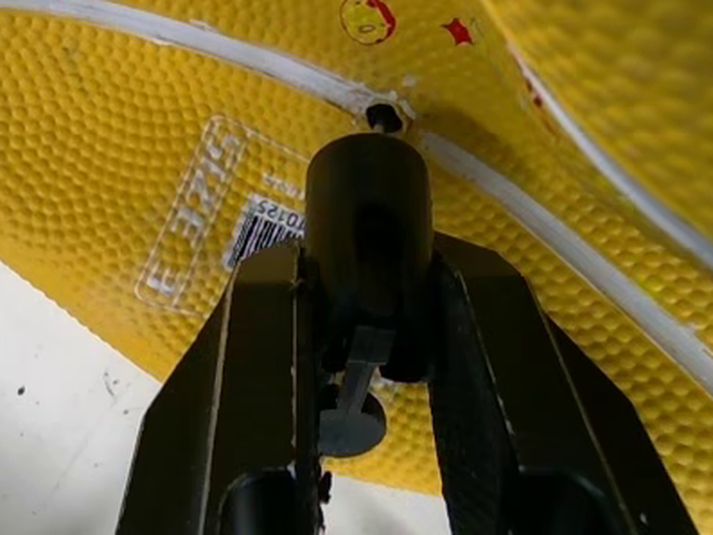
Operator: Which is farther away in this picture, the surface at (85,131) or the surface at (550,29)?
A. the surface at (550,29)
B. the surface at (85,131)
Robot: B
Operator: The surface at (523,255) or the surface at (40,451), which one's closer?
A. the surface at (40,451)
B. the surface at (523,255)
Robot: B
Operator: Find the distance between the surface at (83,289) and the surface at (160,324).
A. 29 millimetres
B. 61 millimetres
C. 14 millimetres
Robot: C
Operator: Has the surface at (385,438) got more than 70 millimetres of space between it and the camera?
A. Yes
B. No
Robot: A
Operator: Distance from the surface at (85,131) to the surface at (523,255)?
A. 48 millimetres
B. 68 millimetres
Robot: B
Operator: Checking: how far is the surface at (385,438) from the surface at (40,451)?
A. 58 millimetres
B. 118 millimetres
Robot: B
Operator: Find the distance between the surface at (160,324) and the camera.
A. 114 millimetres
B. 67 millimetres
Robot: A
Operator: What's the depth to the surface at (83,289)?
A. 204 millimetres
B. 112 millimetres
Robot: B
